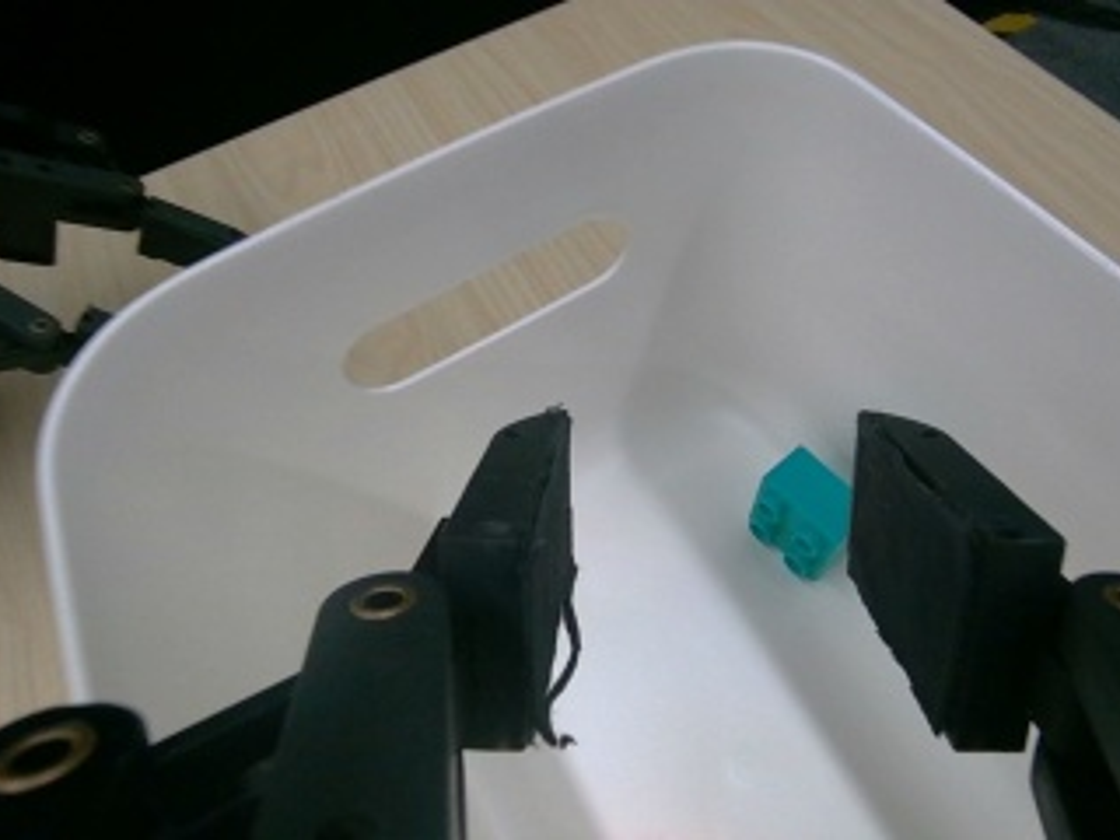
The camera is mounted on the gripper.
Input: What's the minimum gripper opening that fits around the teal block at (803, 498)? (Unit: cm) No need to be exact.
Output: Roughly 3 cm.
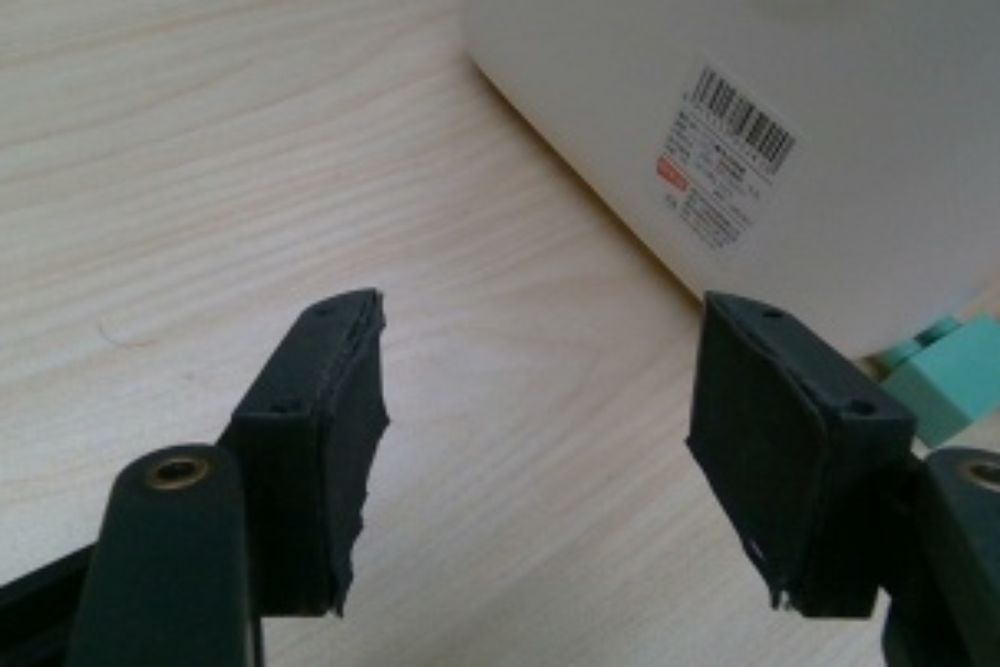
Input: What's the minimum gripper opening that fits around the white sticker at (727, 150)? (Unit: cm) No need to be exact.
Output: Roughly 3 cm.
